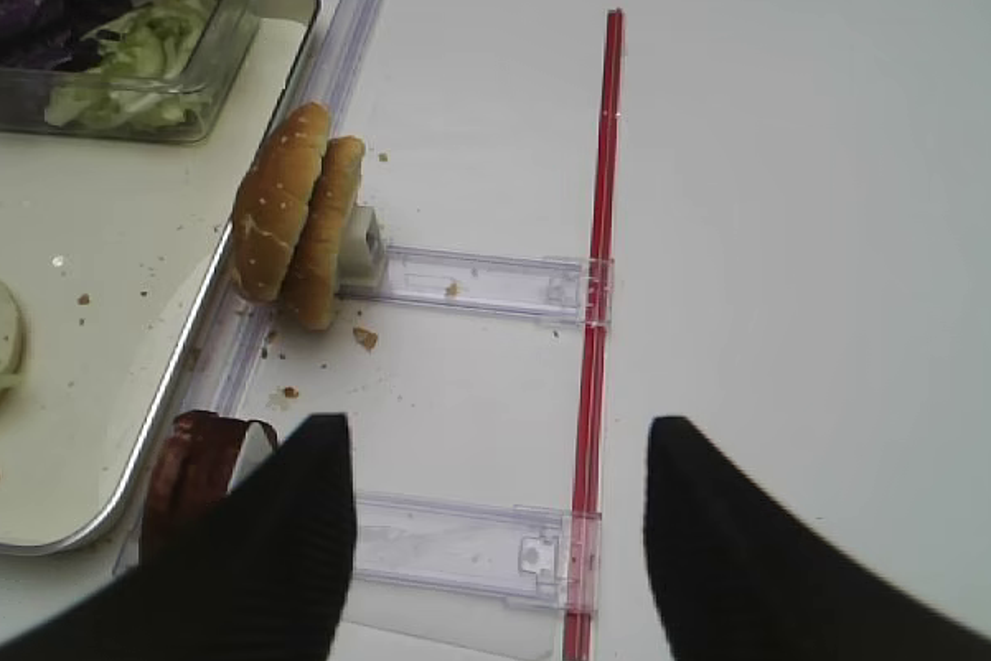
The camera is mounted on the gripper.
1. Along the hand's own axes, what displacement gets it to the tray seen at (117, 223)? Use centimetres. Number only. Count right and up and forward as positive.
(-19.9, -6.7, +30.5)
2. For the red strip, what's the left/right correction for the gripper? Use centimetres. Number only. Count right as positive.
+4.5
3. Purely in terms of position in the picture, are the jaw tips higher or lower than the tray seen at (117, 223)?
lower
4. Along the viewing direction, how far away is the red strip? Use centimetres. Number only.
37.8
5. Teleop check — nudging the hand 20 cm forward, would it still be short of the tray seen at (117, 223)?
yes
